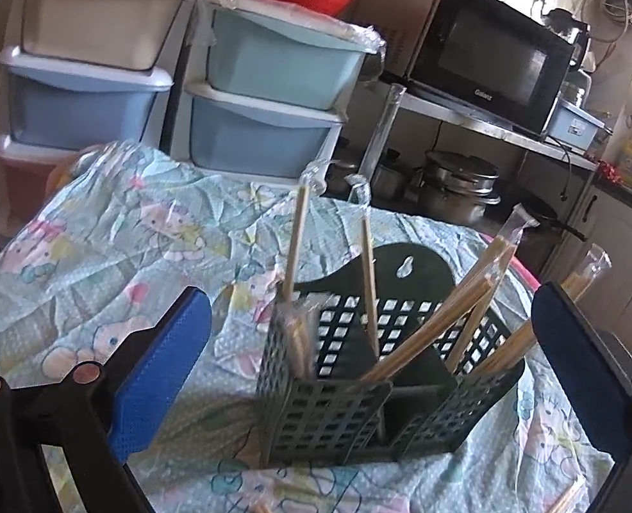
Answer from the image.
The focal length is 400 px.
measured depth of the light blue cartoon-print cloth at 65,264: 350 millimeters.
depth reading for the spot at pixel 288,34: 585 millimeters.
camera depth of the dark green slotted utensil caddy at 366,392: 228 millimeters.
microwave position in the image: 488,59
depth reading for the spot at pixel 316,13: 600 millimeters.
